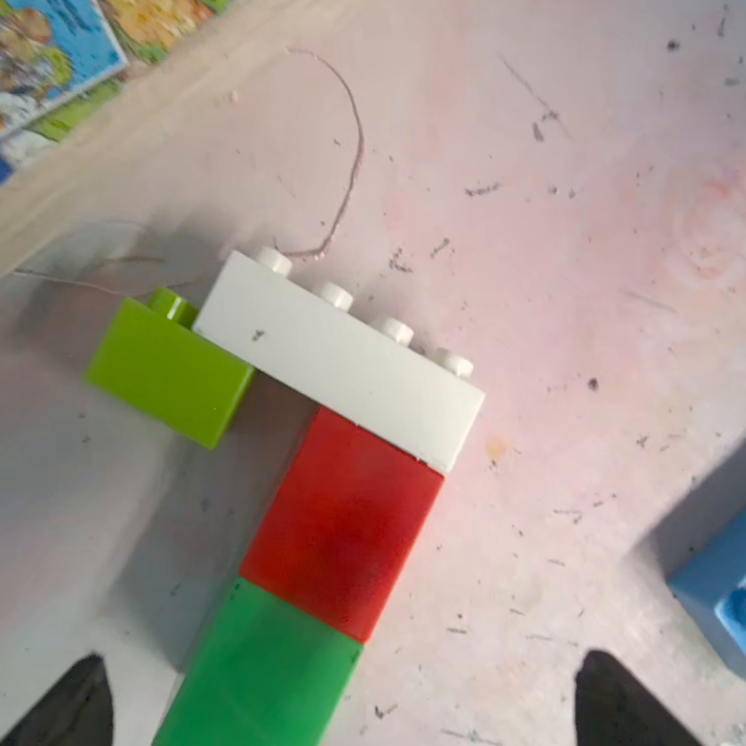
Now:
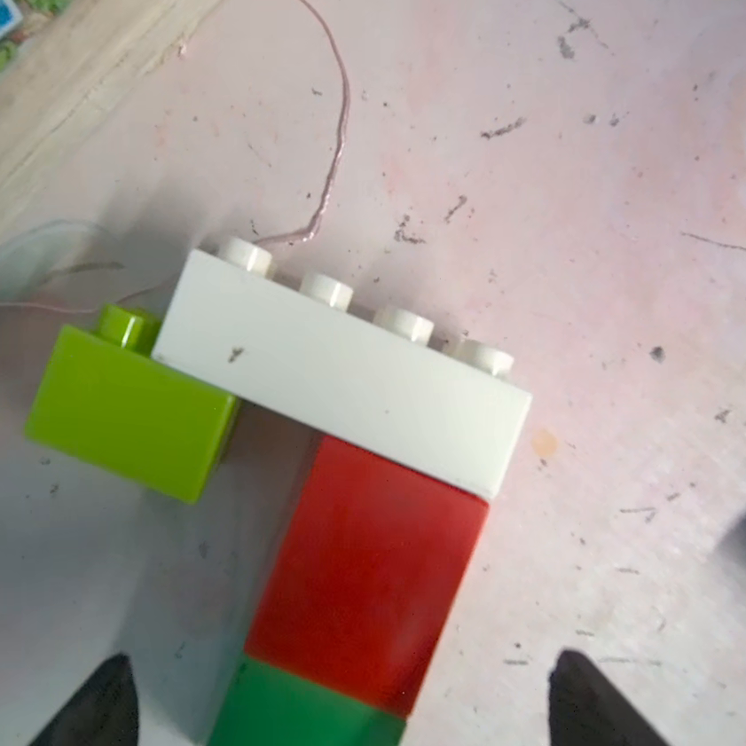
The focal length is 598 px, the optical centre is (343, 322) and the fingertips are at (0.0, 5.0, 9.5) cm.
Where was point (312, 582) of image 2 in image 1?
[299, 523]
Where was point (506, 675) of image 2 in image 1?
[448, 641]
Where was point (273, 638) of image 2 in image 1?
[263, 563]
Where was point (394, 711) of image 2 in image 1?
[352, 638]
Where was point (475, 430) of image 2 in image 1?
[439, 417]
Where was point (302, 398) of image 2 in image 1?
[307, 375]
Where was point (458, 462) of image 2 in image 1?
[423, 440]
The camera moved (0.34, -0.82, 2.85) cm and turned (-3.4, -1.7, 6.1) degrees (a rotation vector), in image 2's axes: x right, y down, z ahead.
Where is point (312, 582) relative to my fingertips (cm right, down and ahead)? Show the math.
Match in image 1: (299, 523)
Lens distortion: small
Corrected for the turn = (299, 523) rotated by (3.4, 1.7, -6.1) degrees = (337, 487)
Parallax in y = 487 - 582 = -95 px
Pixels from centre = 487 - 322 = 165 px
Depth = (focal length * move down - pixels from centre * move ahead) / parallax = (598 * (-0.82) - 165 * 2.85) / (-95) = (-490.36 - 470.25) / (-95) = -960.61 / (-95) = 10.1 cm
Right of the camera: about -0.5 cm
Down from the camera: about 4.1 cm
Offset = (right, down, depth) - fingertips = (-0.5, 4.1, 10.1) - (0.0, 5.0, 9.5) = (-0.5, -0.9, 0.6) cm
If I closed now, would that point be between the fingertips? maybe
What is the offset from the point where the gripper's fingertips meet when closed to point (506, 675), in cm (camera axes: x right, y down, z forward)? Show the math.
Match in image 1: (448, 641)
Lens distortion: small
Corrected for the turn = (448, 641) rotated by (3.4, 1.7, -6.1) degrees = (494, 585)
Parallax in y = 585 - 675 = -90 px
Pixels from centre = 585 - 322 = 263 px
Depth = (focal length * move down - pixels from centre * move ahead) / parallax = (598 * (-0.82) - 263 * 2.85) / (-90) = (-490.36 - 749.55) / (-90) = -1239.91 / (-90) = 13.8 cm
Right of the camera: about 3.8 cm
Down from the camera: about 7.6 cm
Offset = (right, down, depth) - fingertips = (3.8, 7.6, 13.8) - (0.0, 5.0, 9.5) = (3.8, 2.6, 4.3) cm
If I closed now, would that point be between the fingertips? no
